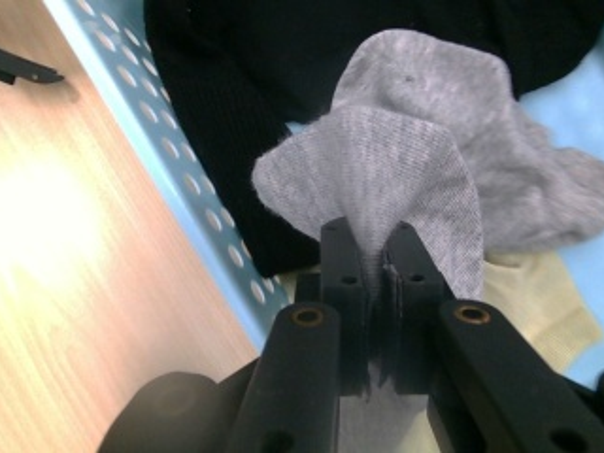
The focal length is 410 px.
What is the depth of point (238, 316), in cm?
13.3
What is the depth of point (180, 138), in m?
0.157
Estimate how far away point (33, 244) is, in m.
0.221
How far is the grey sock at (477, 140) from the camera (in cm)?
18.5
